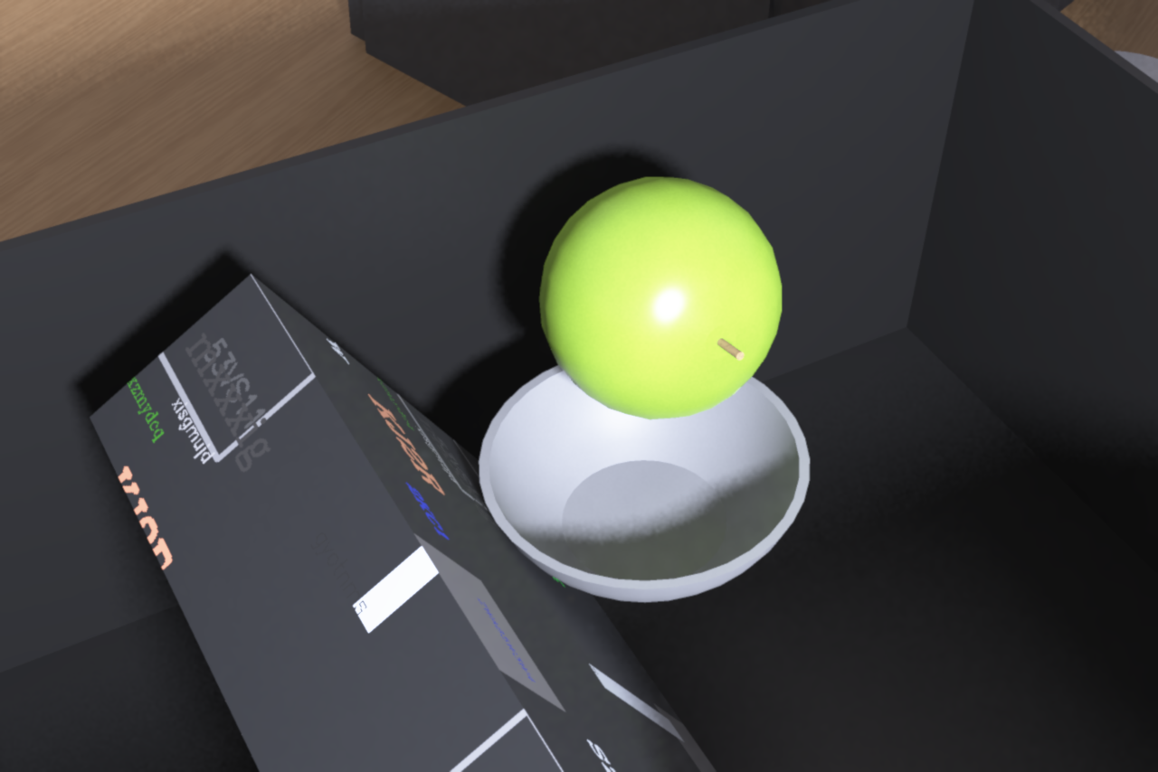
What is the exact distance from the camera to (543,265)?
1.868 ft

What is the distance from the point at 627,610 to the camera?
58.8cm

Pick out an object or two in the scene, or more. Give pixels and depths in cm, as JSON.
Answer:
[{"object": "bowl", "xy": [642, 488], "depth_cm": 53.7}]

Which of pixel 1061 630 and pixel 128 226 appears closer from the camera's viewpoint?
pixel 128 226

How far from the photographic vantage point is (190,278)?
1.638 ft

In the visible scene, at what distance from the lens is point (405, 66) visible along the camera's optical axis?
2.709 feet

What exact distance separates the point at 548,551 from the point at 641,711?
61 millimetres

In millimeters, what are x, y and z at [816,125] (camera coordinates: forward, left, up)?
(592, -83, 91)

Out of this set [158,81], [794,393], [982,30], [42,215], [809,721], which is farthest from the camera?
[158,81]

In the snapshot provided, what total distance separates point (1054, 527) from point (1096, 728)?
0.088 meters

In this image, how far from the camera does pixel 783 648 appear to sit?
1.896ft

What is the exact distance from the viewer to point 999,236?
0.623 meters

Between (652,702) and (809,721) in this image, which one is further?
(809,721)

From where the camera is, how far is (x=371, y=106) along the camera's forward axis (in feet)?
2.654

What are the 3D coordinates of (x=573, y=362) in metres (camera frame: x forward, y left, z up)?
(0.493, 0.002, 0.007)

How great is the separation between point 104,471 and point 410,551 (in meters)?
0.176

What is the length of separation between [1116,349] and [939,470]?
86mm

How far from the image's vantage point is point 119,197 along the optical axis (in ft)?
2.475
